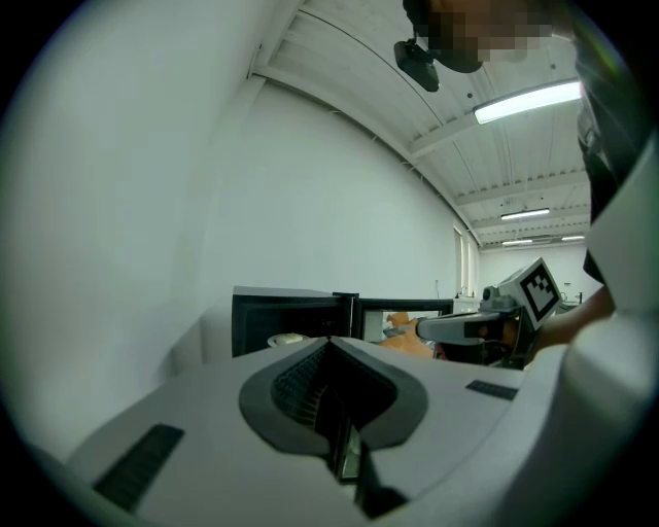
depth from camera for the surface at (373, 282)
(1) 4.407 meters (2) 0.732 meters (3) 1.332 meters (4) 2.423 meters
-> 3
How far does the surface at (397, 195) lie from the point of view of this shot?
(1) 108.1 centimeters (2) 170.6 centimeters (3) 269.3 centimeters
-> 2
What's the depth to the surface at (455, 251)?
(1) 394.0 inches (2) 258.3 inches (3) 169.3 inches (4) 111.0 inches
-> 4
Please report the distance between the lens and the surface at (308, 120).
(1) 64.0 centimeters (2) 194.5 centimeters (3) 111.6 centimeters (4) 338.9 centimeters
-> 3
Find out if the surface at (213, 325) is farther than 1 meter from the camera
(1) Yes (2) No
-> 2
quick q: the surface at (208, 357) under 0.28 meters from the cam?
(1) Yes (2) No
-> 2
